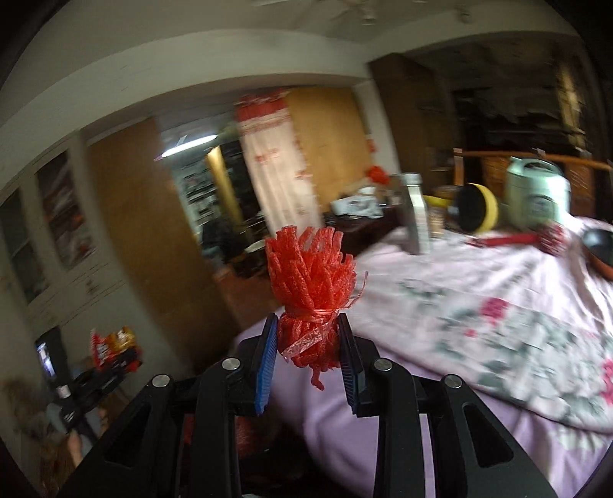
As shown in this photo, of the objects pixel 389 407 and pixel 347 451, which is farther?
pixel 347 451

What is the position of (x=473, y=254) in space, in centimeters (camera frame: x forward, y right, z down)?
(49.5, 41.9, -1.9)

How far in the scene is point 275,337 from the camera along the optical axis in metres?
0.107

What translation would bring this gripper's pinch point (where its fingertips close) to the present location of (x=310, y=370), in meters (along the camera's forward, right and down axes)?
(0.224, 0.001, 0.139)

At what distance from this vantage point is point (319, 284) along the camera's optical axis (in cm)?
11.6

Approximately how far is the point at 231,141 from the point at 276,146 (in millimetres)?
2364

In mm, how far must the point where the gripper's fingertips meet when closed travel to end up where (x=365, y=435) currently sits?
209

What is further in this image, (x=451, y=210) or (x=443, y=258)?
(x=451, y=210)

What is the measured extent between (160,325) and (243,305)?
4.292ft

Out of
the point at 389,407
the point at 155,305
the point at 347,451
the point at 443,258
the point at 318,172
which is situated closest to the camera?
the point at 389,407

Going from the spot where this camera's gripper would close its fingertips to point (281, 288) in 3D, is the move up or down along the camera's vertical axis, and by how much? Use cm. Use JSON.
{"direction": "up", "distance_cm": 2.3}

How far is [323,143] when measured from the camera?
7.052 feet

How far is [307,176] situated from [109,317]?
1936 millimetres

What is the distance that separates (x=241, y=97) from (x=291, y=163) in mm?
774

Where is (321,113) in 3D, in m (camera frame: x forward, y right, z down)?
(2.063, 0.125, -1.511)

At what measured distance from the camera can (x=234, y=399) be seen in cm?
6.5

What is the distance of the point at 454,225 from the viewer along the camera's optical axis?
64.9 cm

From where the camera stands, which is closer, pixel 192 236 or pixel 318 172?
pixel 192 236

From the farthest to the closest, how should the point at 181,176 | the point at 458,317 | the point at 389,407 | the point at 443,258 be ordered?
the point at 181,176, the point at 443,258, the point at 458,317, the point at 389,407

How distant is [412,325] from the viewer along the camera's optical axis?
1.217ft

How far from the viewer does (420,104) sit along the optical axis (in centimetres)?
196.2

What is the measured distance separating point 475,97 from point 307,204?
4.659m

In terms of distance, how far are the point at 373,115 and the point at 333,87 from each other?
585 mm

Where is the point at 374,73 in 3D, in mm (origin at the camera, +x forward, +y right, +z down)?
(1976, 740, -2135)

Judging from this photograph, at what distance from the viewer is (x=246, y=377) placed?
7.6 cm

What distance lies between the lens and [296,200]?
205.1 centimetres

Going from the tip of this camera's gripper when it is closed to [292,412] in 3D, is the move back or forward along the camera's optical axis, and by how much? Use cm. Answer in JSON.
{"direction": "forward", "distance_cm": 16.2}
